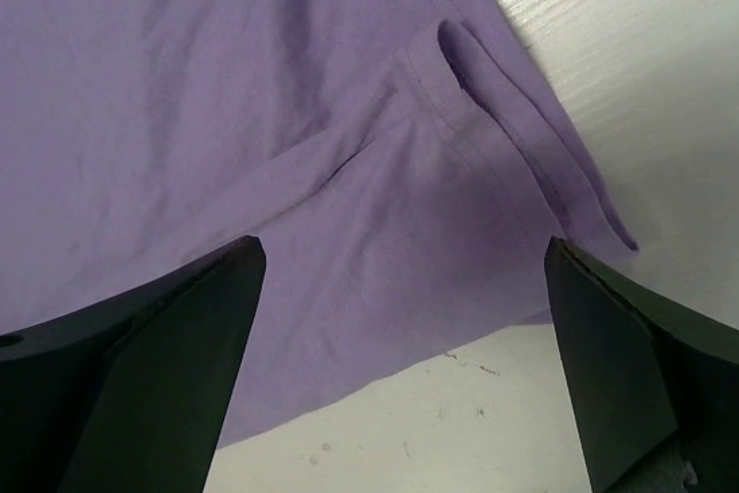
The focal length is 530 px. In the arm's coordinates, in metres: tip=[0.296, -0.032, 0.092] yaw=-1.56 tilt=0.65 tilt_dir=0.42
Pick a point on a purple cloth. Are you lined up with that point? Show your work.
Purple cloth: at (257, 47)
Where the gripper would land if lowered straight down: (464, 179)
Offset right in the image: about -0.095 m
Offset up in the image: about 0.052 m
Image right, in the arm's axes = (cos(yaw), sin(yaw)) = (cos(-1.56), sin(-1.56)) = (0.011, -1.000)
Image up, in the arm's axes = (-sin(yaw), cos(yaw)) = (1.000, 0.011)
Move = offset right * image right + offset up * image up = -0.095 * (0.011, -1.000) + 0.052 * (1.000, 0.011) = (0.051, 0.096) m
Target = tip + move = (0.296, -0.032) + (0.051, 0.096) = (0.347, 0.064) m
Distance to move = sqrt(0.051^2 + 0.096^2) = 0.109 m
Lined up (within 0.02 m)? 0.109 >= 0.02, so no
